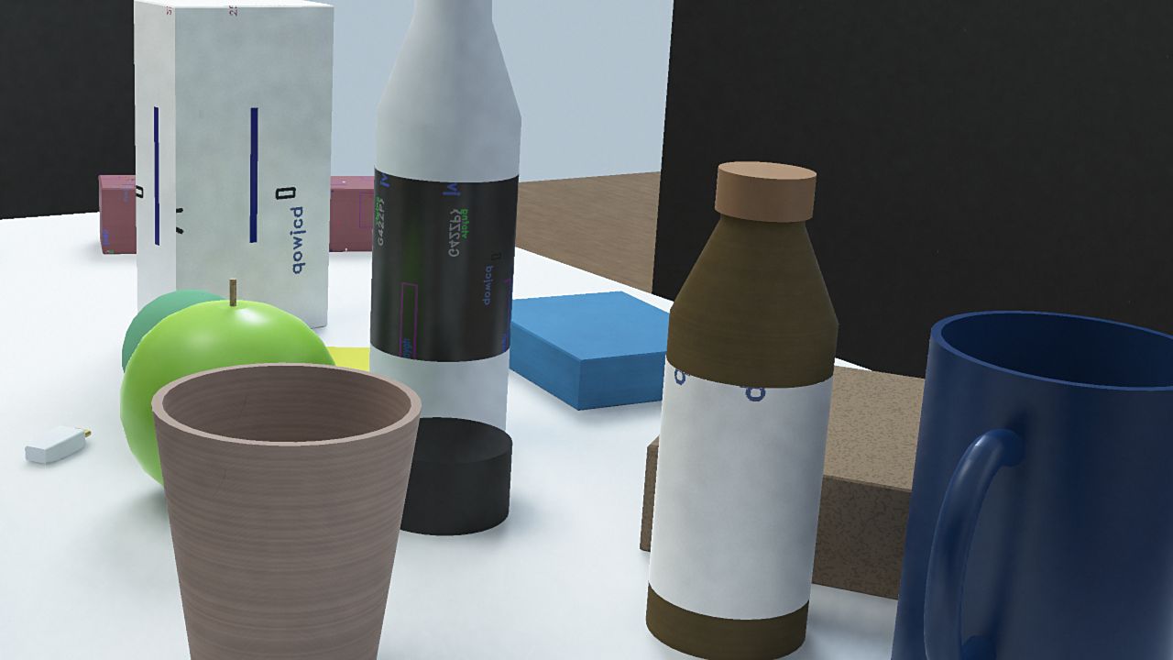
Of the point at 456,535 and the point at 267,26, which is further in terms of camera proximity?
the point at 267,26

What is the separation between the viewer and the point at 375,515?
1.485 ft

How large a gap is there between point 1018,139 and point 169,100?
24.22 inches

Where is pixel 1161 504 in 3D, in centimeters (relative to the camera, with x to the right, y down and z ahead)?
(16.0, 4.8, 45.1)

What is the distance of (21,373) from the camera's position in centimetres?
74.9

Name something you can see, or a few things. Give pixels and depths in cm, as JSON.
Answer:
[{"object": "bottle", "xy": [743, 427], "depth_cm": 49.1}, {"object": "cup", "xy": [285, 508], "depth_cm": 43.6}]

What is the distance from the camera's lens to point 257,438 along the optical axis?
49.8cm

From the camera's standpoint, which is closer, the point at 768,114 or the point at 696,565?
the point at 696,565

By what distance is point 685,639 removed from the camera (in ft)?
1.687

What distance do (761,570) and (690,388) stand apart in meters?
0.061

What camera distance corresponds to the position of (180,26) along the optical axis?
0.756 m

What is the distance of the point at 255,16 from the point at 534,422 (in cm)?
24.2

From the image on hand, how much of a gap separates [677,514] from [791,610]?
0.158 feet

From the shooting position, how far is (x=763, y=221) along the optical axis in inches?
19.20

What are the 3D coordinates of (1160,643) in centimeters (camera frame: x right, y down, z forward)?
(16.5, 9.0, 46.8)

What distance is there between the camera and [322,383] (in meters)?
0.499

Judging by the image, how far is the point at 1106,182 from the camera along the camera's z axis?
1079 millimetres
